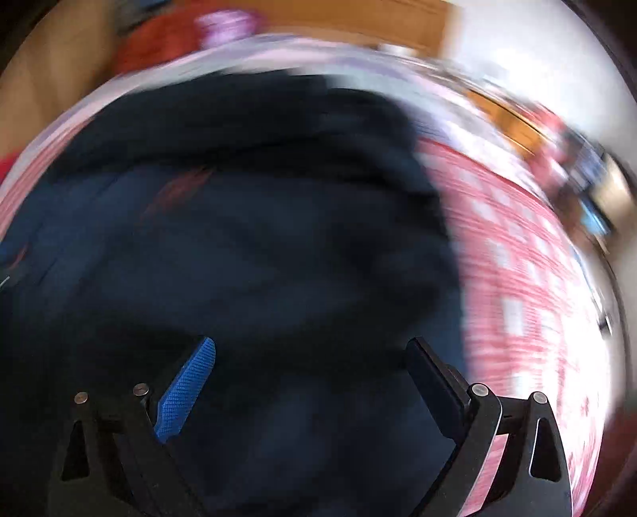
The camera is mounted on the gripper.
Which sits closer to the camera, the point at (363,62) or the point at (276,270), in this frame?
a) the point at (363,62) b) the point at (276,270)
b)
I'd like to know the distance between the point at (276,270) and the point at (460,105).
a) 526 mm b) 1823 mm c) 282 mm d) 979 mm
d)
So how far away from us is the point at (344,311) in this picture?
a) 137 mm b) 421 mm c) 240 mm
a)
Could you estimate how far the point at (319,338) is from the camera?
a) 264 mm b) 184 mm c) 128 mm d) 89 mm
c)
Determine whether the point at (151,290) is located at a distance greater than 300 mm from the camera.
a) Yes b) No
b)
which one closer to camera, the point at (383,287) or the point at (460,105)?
a) the point at (383,287) b) the point at (460,105)
a)
